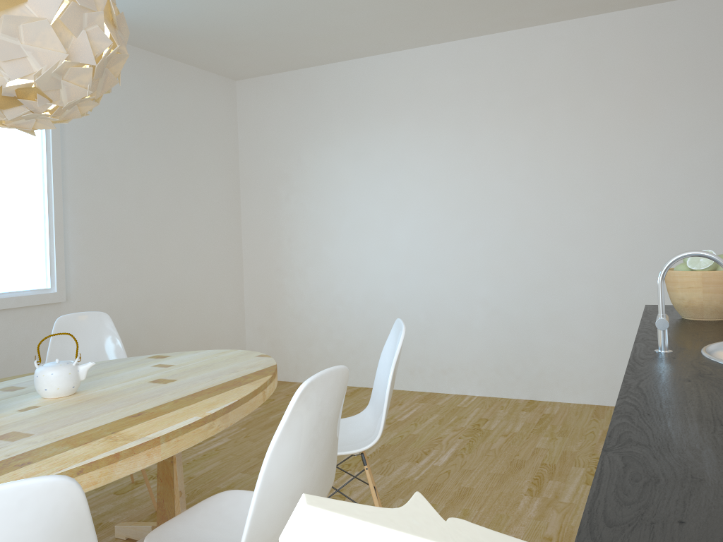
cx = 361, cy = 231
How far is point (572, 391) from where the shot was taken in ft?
14.5

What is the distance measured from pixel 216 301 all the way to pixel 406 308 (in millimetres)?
1627

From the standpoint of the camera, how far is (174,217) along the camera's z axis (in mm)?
4896

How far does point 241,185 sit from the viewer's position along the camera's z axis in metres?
5.66

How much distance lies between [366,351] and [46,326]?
239 cm

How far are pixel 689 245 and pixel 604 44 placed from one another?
4.86 ft

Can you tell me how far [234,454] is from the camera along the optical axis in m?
3.61

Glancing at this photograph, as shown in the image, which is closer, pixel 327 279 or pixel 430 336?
pixel 430 336

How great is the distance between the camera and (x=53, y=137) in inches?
154

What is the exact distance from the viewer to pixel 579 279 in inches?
173

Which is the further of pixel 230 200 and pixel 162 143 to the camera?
pixel 230 200

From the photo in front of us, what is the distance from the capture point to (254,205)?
560 cm

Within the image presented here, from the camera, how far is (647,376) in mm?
1120

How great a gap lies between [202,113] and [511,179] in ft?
8.52

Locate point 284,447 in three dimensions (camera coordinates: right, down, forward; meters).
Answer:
(-0.18, 0.49, 1.43)

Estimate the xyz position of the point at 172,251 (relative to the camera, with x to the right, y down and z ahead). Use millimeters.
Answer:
(-1471, 156, 4866)

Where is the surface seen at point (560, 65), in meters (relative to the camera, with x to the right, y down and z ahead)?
(1.41, -1.18, 4.43)

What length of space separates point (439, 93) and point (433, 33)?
47 cm

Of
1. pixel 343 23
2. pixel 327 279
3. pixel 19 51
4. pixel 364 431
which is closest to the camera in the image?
pixel 19 51

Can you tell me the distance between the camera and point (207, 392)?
2.09 meters

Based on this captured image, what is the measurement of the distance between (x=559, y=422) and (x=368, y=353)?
1.67 meters

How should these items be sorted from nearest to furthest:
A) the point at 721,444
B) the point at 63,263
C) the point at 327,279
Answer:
the point at 721,444
the point at 63,263
the point at 327,279
